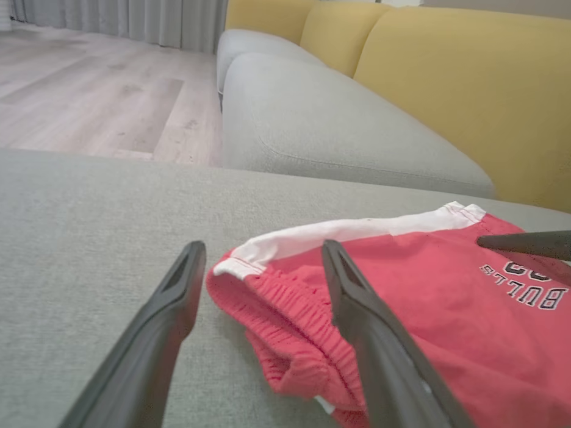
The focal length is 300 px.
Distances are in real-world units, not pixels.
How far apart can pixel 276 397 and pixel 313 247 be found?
0.291 feet

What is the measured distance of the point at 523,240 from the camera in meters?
0.267

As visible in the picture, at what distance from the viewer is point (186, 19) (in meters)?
3.043

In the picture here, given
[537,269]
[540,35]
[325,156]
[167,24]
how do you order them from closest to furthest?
1. [537,269]
2. [325,156]
3. [540,35]
4. [167,24]

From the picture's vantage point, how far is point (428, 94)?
100.9 cm

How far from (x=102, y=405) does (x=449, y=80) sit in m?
1.110

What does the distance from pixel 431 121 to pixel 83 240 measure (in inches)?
40.63

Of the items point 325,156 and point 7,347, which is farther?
point 325,156

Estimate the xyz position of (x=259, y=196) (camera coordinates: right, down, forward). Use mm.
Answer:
(-27, -17, 303)

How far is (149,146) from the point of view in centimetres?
116.6

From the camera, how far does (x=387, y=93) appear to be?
1.243m

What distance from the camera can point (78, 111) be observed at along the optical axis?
1.279 metres

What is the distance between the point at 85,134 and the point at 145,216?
45.71 inches

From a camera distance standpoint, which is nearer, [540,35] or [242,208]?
[242,208]

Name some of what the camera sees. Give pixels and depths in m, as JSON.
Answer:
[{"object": "garment", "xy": [451, 310], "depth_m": 0.195}, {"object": "yellow backrest", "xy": [481, 85], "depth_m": 0.819}, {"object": "grey sofa seat", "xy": [335, 133], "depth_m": 0.612}, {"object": "elastic waistband", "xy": [299, 310], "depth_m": 0.142}]

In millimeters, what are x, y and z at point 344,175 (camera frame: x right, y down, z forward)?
(108, -71, 563)

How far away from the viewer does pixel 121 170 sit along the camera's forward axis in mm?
295

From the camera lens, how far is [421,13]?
1.149 m
